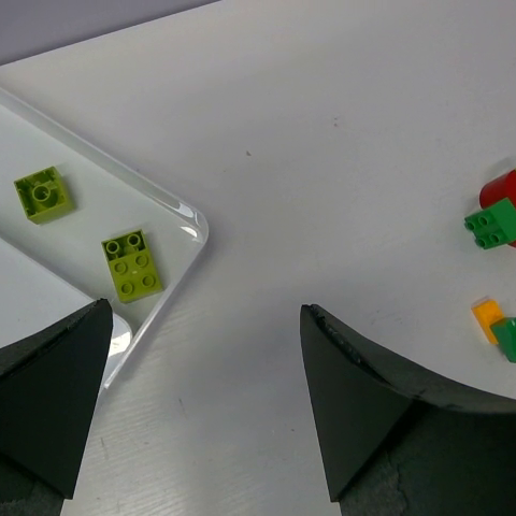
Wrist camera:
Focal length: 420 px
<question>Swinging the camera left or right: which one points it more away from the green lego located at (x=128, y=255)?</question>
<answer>Right</answer>
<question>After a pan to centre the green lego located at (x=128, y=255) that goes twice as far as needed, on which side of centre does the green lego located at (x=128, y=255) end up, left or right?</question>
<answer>Right</answer>
